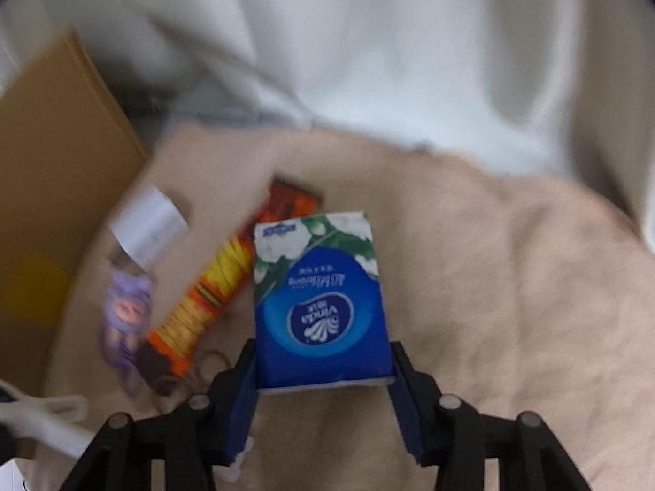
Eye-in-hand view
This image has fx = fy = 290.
1. How wide is the soft blue tissue pack at pixel [321, 332] where the fingers would close on it?
~5.1 centimetres.
2. The soft blue tissue pack at pixel [321, 332] — depth?
~10.8 centimetres.
3. Say how far the soft blue tissue pack at pixel [321, 332] is from the beige cloth at pixel [527, 294].
~11.8 centimetres.
